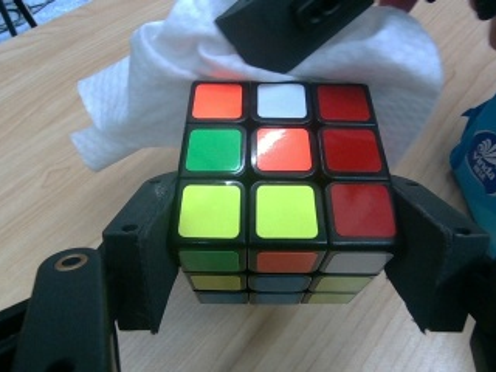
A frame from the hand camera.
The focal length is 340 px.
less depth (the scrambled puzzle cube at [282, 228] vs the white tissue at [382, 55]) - the scrambled puzzle cube
